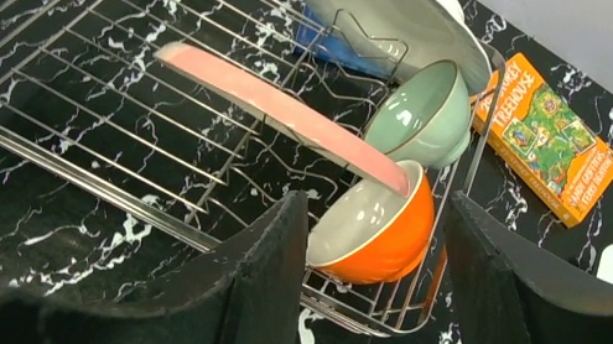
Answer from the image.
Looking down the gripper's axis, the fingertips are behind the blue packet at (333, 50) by 35.7 centimetres.
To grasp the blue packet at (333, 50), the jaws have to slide left.
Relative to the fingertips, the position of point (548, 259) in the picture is lower.
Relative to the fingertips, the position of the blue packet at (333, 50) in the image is higher.
